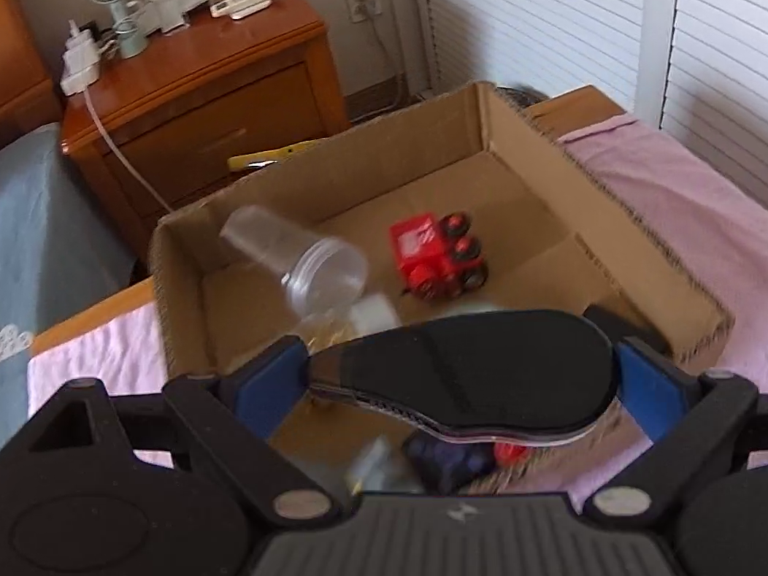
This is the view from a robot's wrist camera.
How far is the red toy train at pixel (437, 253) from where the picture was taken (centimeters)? 31
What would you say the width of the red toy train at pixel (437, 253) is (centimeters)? 5
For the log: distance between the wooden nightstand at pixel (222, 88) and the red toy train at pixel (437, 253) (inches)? 25
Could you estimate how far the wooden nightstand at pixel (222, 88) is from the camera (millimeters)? 782
